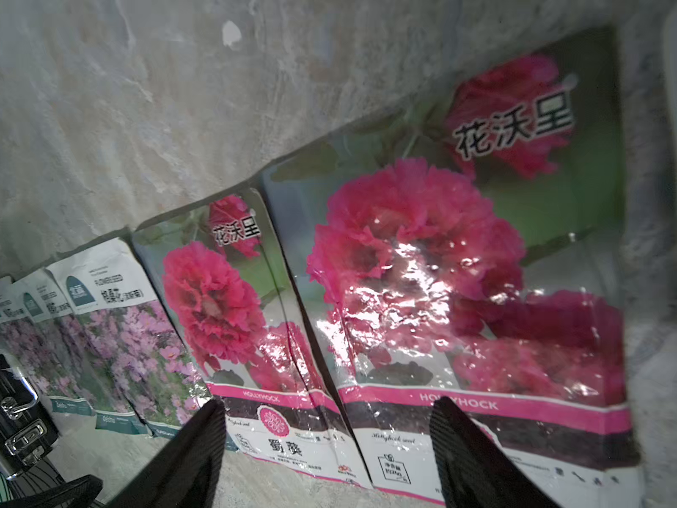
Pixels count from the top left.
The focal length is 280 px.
the surface at column 284, row 67 range from camera - 10cm
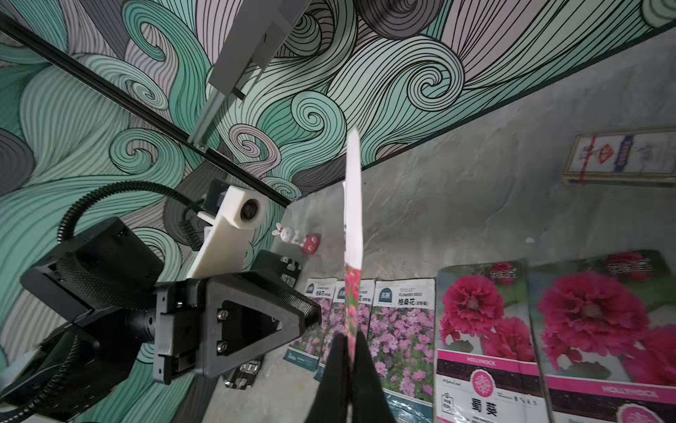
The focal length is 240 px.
the surface at column 539, row 72 range from camera - 41cm
